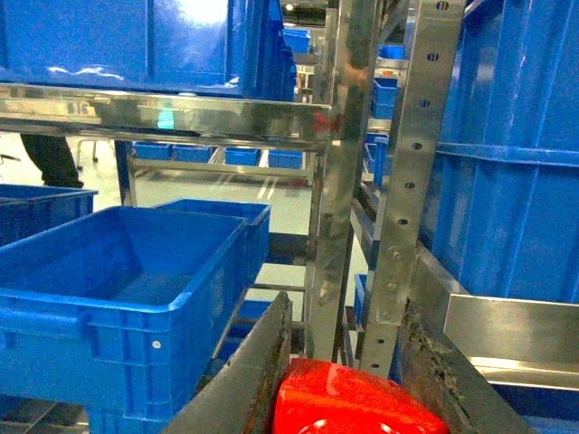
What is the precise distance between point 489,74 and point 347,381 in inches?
16.15

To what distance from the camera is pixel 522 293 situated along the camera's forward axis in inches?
14.97

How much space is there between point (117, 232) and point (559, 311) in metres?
0.820

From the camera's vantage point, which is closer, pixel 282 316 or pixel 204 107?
pixel 282 316

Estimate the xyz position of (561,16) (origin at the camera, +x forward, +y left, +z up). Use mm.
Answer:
(323, -236, 188)

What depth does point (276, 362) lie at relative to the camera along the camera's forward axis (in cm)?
7.5

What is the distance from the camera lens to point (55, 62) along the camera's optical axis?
47.0 cm

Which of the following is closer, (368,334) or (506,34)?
(506,34)

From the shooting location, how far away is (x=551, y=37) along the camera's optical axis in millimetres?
328

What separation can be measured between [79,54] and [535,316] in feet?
2.032

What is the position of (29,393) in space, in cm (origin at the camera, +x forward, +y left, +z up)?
(45.0, 32.9, -20.6)

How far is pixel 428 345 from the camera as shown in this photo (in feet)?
0.256

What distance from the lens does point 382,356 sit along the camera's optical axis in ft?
1.880

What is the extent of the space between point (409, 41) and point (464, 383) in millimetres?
440

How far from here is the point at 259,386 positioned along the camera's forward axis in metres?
0.064

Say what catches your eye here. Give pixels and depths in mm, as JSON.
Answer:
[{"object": "open crate", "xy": [118, 280], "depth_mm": 813}, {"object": "red block", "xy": [352, 402], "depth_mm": 67}, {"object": "silver shelf", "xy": [338, 136], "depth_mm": 423}]

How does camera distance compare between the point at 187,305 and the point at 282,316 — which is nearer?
the point at 282,316

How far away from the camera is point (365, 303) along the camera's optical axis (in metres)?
0.563
